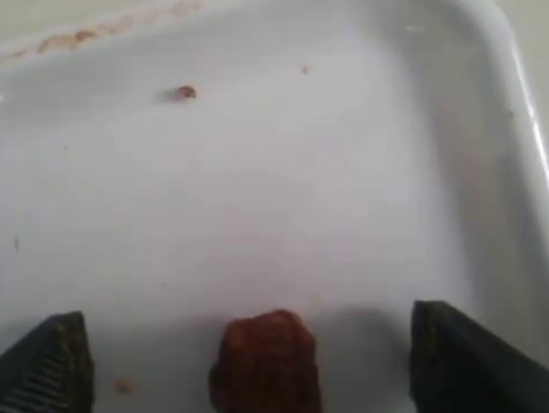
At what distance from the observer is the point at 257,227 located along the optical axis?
12.7 centimetres

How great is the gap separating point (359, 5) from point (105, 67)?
0.189 ft

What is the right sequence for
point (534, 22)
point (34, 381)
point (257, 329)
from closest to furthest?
point (34, 381)
point (257, 329)
point (534, 22)

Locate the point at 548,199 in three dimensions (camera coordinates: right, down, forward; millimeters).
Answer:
(58, -2, 125)

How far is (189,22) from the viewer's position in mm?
121

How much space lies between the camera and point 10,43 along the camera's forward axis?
0.118 metres

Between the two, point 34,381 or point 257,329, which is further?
point 257,329

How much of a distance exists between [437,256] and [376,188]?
0.068 ft

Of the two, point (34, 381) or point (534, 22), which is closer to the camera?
point (34, 381)

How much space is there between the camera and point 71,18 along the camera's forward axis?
125 millimetres

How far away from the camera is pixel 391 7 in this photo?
126 mm

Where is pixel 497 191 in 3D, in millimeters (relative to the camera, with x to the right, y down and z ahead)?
(49, -3, 129)

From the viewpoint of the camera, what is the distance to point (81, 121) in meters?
0.124

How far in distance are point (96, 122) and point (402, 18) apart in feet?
0.237

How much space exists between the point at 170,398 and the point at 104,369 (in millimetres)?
16

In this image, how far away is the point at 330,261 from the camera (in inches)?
5.07

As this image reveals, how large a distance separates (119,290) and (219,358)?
0.094ft

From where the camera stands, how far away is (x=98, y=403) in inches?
4.97

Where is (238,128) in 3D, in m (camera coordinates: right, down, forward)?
(-0.008, -0.018, 0.126)

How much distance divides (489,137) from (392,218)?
27mm

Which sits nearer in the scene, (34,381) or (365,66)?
(34,381)

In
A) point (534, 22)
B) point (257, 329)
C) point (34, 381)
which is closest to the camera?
point (34, 381)

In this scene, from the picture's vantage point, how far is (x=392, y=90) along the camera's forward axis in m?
0.129
